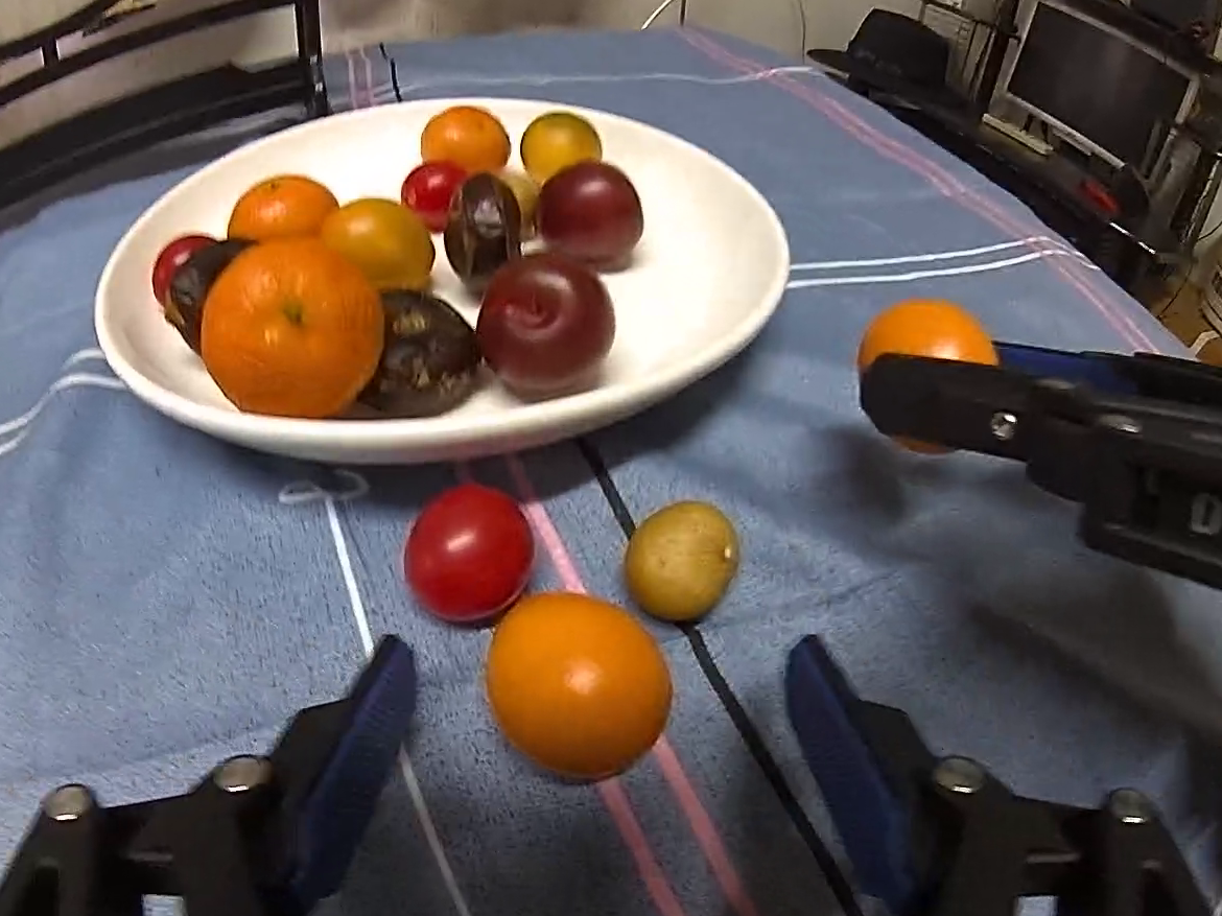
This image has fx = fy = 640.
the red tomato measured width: 0.028 m
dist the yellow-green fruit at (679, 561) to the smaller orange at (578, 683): 0.040 m
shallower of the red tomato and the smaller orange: The smaller orange
